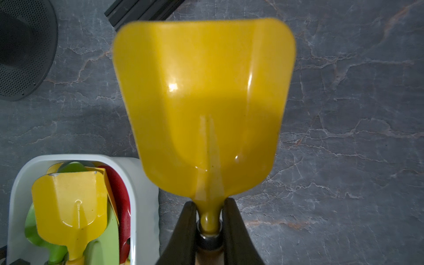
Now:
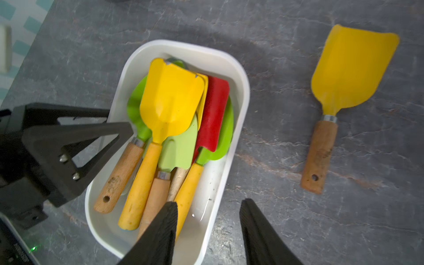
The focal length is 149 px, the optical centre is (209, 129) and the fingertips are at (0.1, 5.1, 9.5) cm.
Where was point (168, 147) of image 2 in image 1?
[92, 253]
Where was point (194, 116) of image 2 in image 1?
[109, 211]
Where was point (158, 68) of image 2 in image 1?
[47, 185]
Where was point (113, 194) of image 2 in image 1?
out of view
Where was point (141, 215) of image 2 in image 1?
out of view
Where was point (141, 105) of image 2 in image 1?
[39, 229]
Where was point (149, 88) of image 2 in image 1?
[44, 208]
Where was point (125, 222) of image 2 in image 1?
out of view
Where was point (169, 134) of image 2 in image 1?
[89, 239]
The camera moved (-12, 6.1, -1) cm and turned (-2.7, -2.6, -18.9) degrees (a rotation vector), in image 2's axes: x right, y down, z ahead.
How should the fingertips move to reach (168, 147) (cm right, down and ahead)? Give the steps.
In image 1: (92, 253)
Lens distortion: small
Without the rotation = (92, 253) rotated by (2.7, 2.6, 18.9) degrees = (76, 198)
Parallax in x = 76 - 168 = -92 px
Pixels from centre = 76 - 209 = -133 px
Depth = (focal length * move right - pixels from centre * move ahead) / parallax = (149 * (-12) - (-133) * (-1)) / (-92) = (-1788 - 133) / (-92) = -1921 / (-92) = 20.9 cm
Right of the camera ~ -5.7 cm
Down from the camera ~ 2.3 cm
Offset = (right, down, depth) - fingertips = (-5.7, 2.3, 20.9) - (0.1, 5.1, 9.5) = (-5.8, -2.8, 11.4) cm
Is that point where the fingertips would close? no
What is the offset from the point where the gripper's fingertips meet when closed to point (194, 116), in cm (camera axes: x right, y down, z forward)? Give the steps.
In image 1: (109, 211)
Lens distortion: small
Without the rotation = (109, 211) rotated by (2.7, 2.6, 18.9) degrees = (101, 166)
Parallax in x = 101 - 194 = -93 px
Pixels from centre = 101 - 209 = -108 px
Depth = (focal length * move right - pixels from centre * move ahead) / parallax = (149 * (-12) - (-108) * (-1)) / (-93) = (-1788 - 108) / (-93) = -1896 / (-93) = 20.4 cm
Right of the camera ~ -2.0 cm
Down from the camera ~ -1.6 cm
Offset = (right, down, depth) - fingertips = (-2.0, -1.6, 20.4) - (0.1, 5.1, 9.5) = (-2.1, -6.7, 10.9) cm
Is that point where the fingertips would close? no
